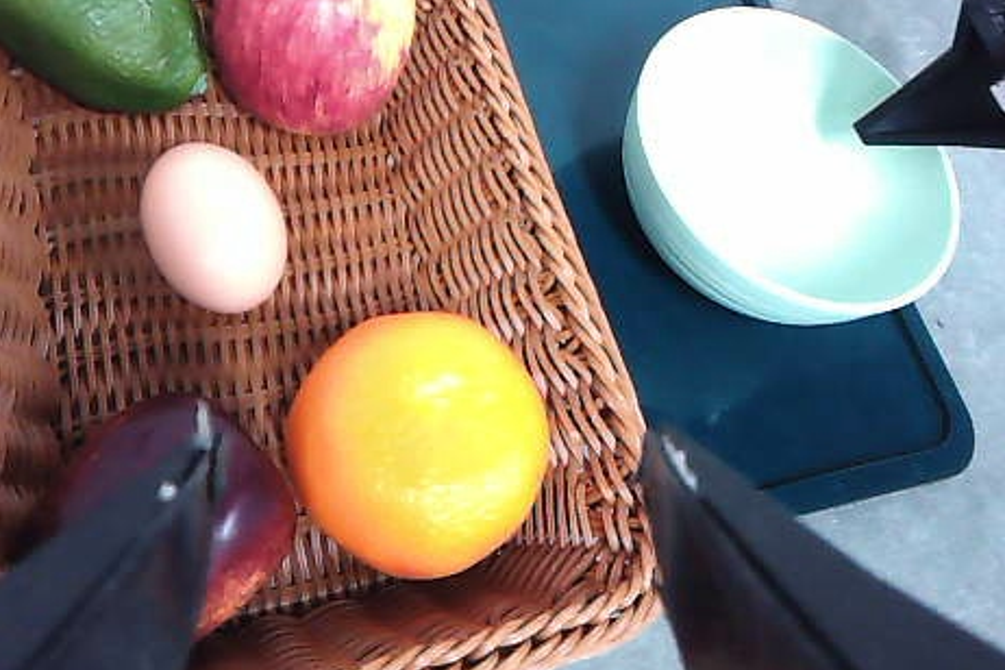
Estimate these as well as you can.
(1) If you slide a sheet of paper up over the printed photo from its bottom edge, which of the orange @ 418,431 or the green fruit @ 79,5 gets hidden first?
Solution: the orange
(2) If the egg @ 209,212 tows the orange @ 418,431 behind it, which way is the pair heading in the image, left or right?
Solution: left
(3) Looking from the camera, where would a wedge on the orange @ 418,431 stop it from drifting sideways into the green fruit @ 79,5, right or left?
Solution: left
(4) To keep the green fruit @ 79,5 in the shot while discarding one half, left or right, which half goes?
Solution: right
